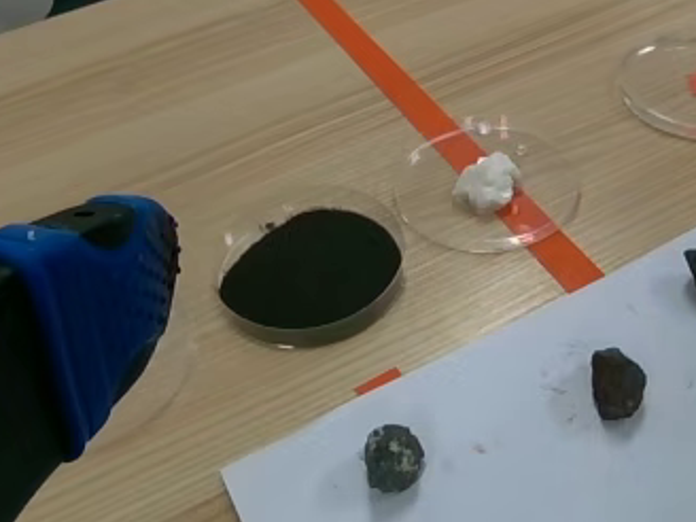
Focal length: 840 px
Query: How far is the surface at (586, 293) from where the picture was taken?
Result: 35.7 centimeters.
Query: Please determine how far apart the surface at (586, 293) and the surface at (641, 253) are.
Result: 3.6 centimeters.
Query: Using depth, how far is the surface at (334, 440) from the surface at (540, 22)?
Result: 30.8 centimeters.
